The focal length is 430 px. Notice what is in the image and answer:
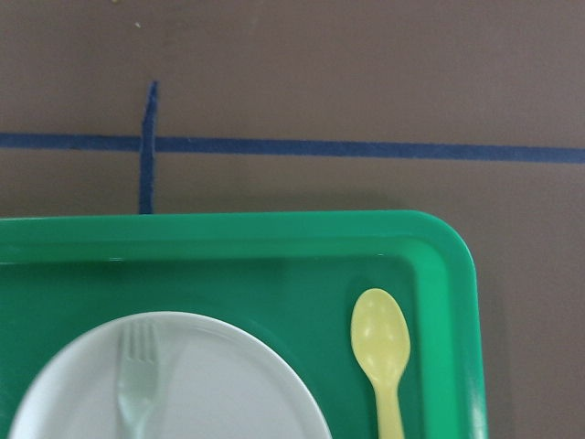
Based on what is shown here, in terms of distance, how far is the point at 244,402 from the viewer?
248 millimetres

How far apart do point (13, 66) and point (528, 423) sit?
39.3 cm

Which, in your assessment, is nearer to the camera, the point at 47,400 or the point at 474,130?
the point at 47,400

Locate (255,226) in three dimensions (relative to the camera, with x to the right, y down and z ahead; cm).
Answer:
(-2.0, 0.2, 23.3)

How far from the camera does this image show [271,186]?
0.878 ft

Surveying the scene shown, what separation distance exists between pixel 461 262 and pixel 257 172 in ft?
0.43

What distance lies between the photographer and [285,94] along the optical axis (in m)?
0.27

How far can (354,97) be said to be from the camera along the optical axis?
0.890ft

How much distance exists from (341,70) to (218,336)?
0.18 m

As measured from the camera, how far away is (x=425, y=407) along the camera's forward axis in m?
0.25

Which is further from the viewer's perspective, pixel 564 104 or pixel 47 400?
pixel 564 104

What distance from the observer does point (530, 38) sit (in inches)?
10.89

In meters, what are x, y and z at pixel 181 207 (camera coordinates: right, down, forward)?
(-0.070, -0.009, 0.266)

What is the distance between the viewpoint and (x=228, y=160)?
269 millimetres

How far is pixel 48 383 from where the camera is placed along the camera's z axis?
0.24m

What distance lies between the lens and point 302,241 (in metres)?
0.24

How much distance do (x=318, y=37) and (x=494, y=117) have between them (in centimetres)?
12.4

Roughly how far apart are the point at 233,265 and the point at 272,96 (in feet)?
0.36

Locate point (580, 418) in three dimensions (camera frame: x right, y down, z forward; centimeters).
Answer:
(17.6, 12.0, 25.7)

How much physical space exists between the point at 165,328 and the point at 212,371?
0.121ft
